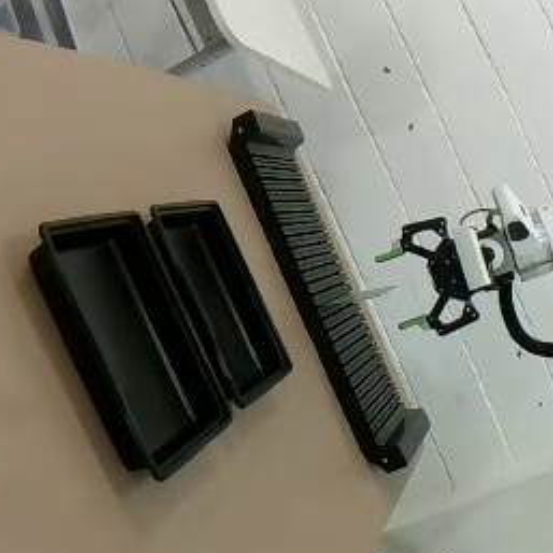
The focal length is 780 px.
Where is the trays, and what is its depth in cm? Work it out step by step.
Pixel: (143, 345)
Edge pixels: (75, 219), (187, 461)
Apparent size = √((187 − 75)² + (461 − 219)²) = 267 px
Physical size ≈ 19.1 cm
Depth = focal length × physical size / apparent size = 780 × 19.1 / 267 = 55.8 cm
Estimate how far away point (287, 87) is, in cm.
209.5
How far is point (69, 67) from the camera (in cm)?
62.5
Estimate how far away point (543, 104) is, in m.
1.954
